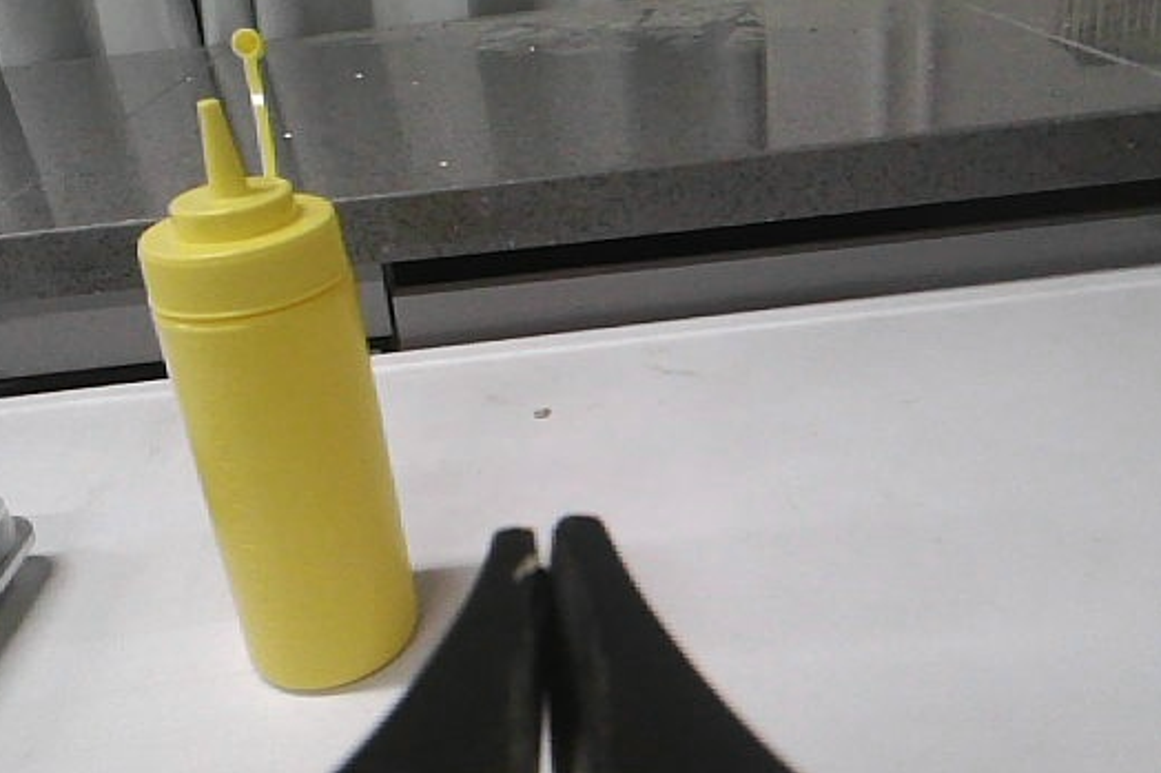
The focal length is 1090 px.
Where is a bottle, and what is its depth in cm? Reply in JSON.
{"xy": [249, 277], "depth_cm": 31.4}
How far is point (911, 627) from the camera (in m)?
0.376
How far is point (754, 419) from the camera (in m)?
0.513
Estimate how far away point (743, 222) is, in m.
0.589
